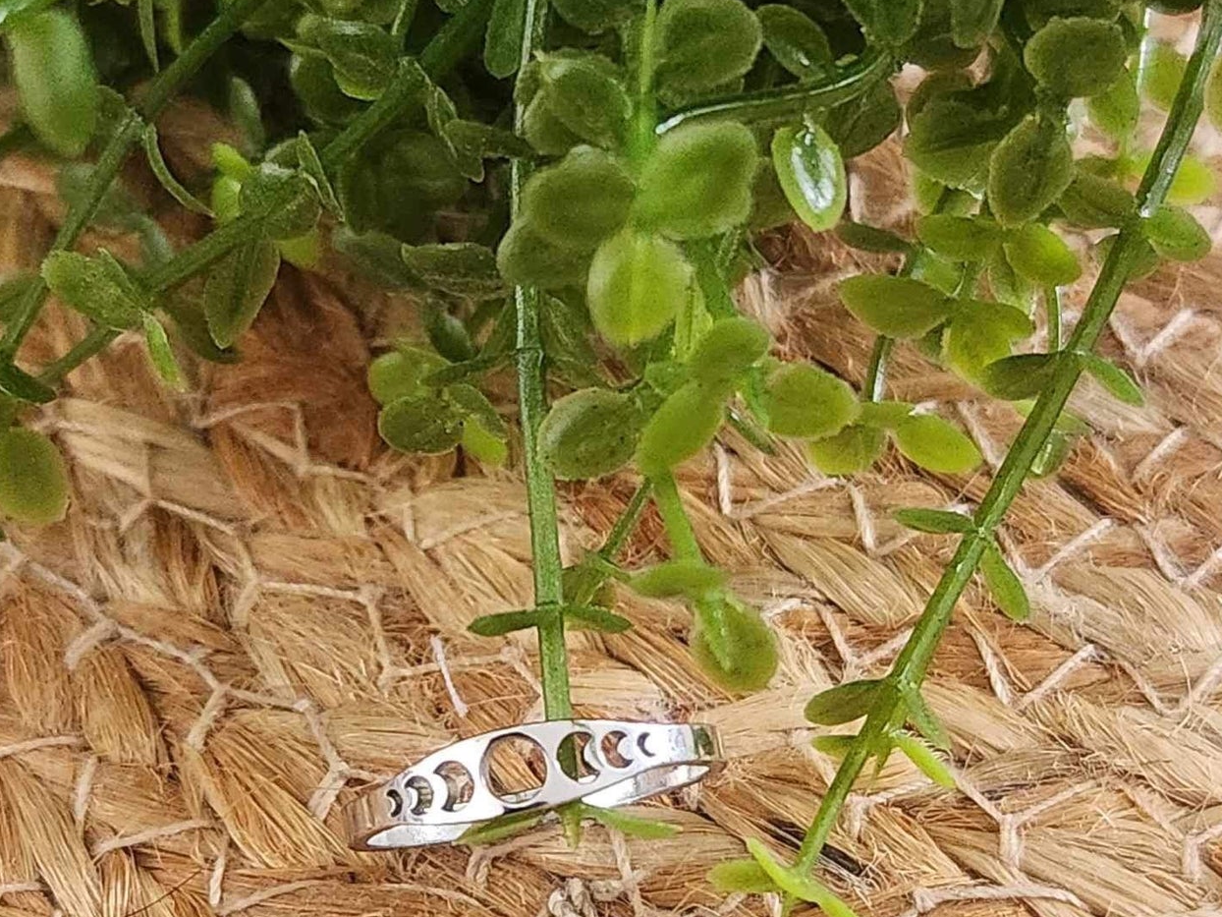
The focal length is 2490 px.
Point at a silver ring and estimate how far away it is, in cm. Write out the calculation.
Location: (557, 776)
Edge pixels: (344, 819), (714, 738)
Size in the image = √((714 - 344)² + (819 - 738)²) = 379 px
Real size ≈ 1.9 cm
Distance from the camera = focal length · real size / size in the image = 2490 · 1.9 / 379 = 12.5 cm
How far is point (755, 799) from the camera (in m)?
0.129
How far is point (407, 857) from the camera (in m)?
0.127
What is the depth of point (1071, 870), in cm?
12.5
